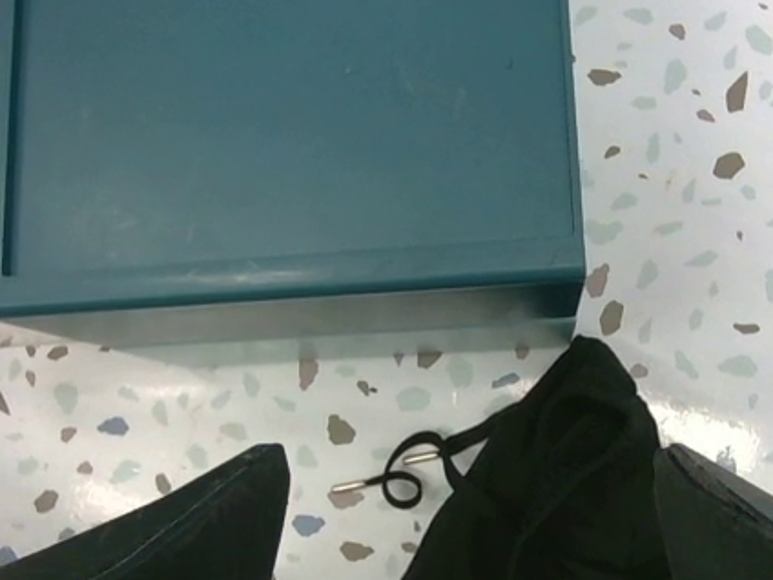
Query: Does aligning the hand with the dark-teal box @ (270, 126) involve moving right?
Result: No
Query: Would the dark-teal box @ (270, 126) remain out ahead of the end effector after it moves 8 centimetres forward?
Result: Yes
